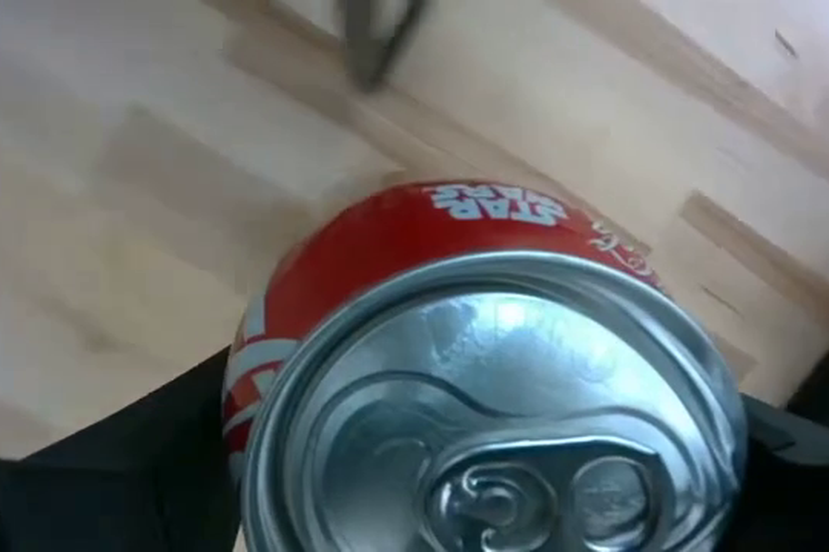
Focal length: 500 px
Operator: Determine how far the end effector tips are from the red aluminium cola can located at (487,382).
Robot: Around 5.8 cm.
